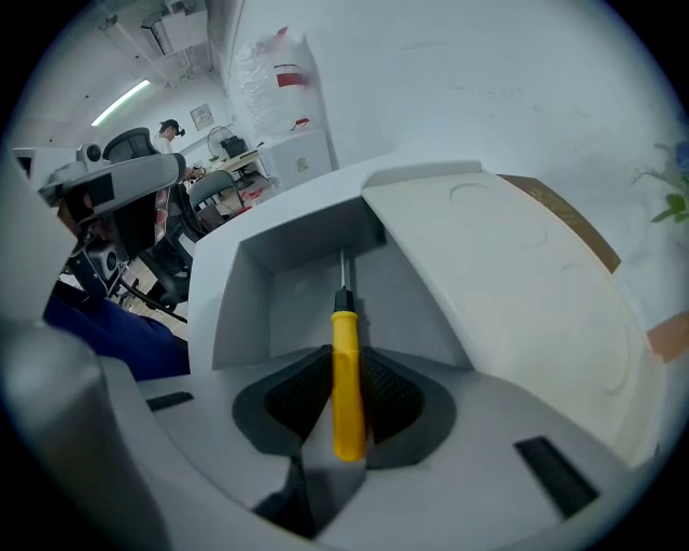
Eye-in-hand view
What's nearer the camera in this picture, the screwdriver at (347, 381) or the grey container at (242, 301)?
The screwdriver

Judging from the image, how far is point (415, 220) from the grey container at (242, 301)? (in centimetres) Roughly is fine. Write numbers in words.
Fourteen centimetres

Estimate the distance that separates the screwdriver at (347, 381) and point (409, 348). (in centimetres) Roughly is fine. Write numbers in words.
Five centimetres

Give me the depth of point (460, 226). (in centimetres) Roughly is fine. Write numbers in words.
Nine centimetres

